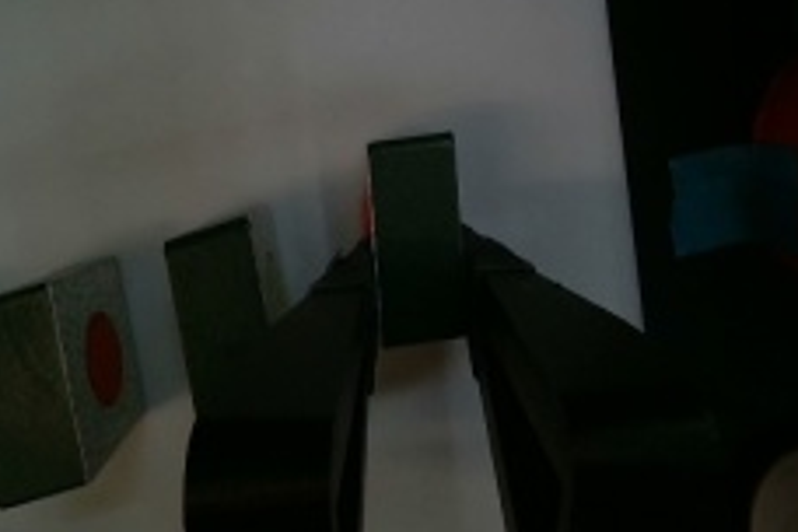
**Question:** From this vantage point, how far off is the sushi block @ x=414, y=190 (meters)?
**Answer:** 0.122

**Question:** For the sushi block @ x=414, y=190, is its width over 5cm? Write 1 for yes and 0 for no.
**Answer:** 0

